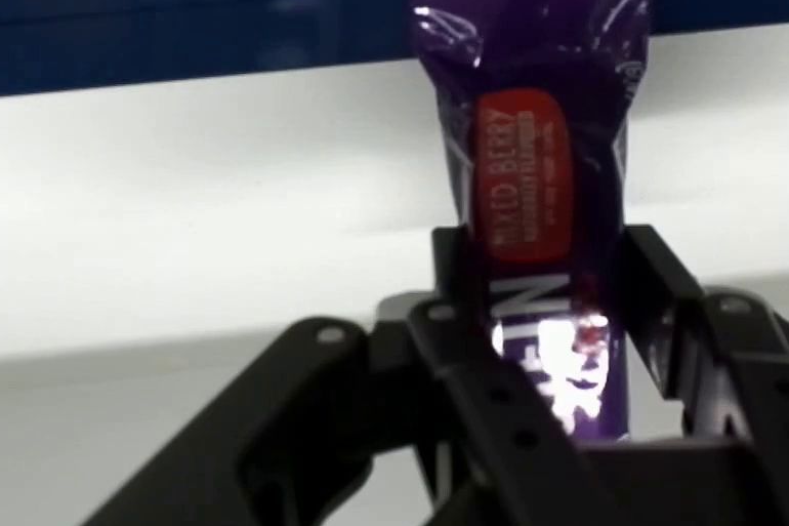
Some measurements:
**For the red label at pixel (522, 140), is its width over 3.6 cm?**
no

